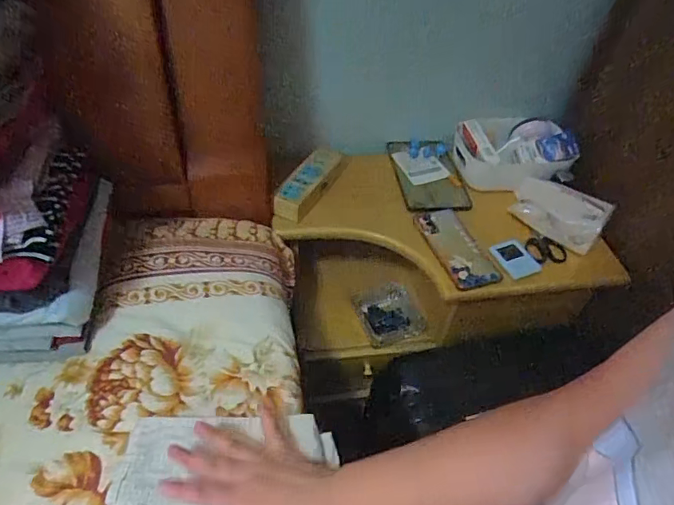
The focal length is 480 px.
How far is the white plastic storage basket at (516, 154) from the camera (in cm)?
89.3
